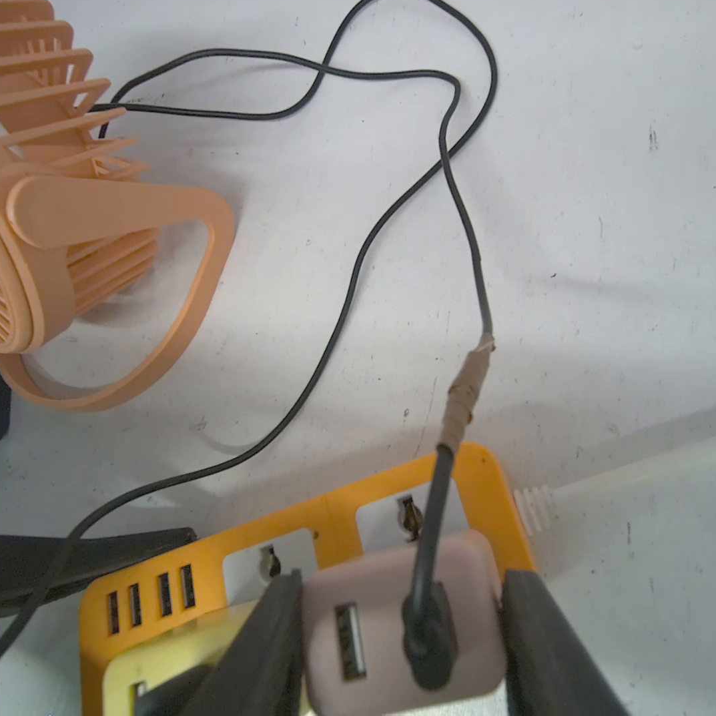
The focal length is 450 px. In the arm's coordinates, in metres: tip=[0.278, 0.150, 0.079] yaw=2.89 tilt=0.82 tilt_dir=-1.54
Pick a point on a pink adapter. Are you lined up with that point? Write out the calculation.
Pink adapter: at (464, 573)
Going straight down, the gripper lands at: (391, 589)
Error right in the image ~ 0.017 m
Error up in the image ~ 0.006 m
Image right, in the arm's axes = (cos(yaw), sin(yaw)) = (cos(2.89), sin(2.89)) = (-0.969, 0.249)
Image up, in the arm's axes = (-sin(yaw), cos(yaw)) = (-0.249, -0.969)
Move = error right * image right + error up * image up = 0.017 * (-0.969, 0.249) + 0.006 * (-0.249, -0.969) = (-0.018, -0.002) m
New position = tip + move = (0.278, 0.150) + (-0.018, -0.002) = (0.260, 0.148) m
Length of the move = sqrt((-0.018)**2 + (-0.002)**2) = 0.018 m
Lined up (within 0.02 m)? 0.018 < 0.02, so yes
